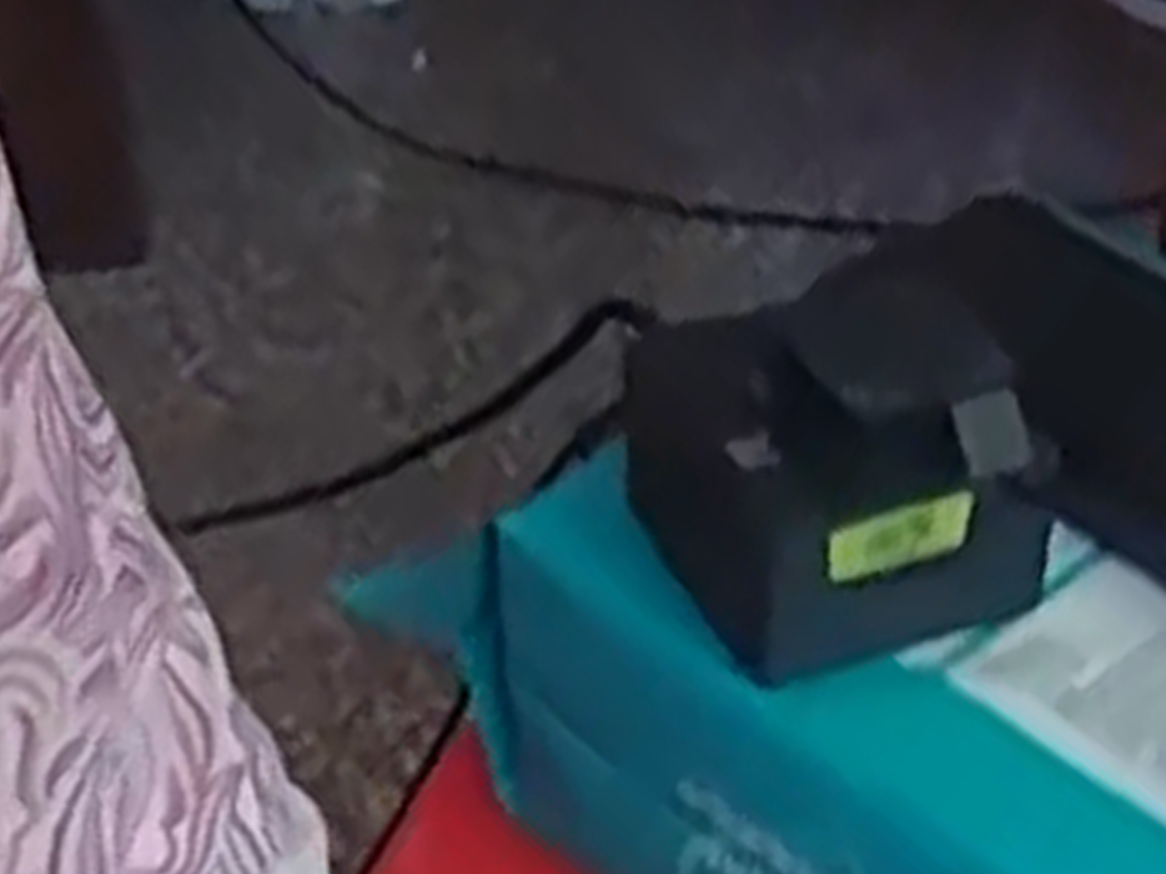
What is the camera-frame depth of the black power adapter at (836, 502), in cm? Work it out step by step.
Opposite edges: (631, 508), (1017, 394)
Actual span across the view ≈ 8.9 cm
Apparent span = sqrt((1017 - 631)^2 + (508 - 394)^2) = 402 px
Focal length ≈ 2250 px
Depth = focal length * actual span / apparent span = 2250 * 8.9 / 402 = 49.8 cm
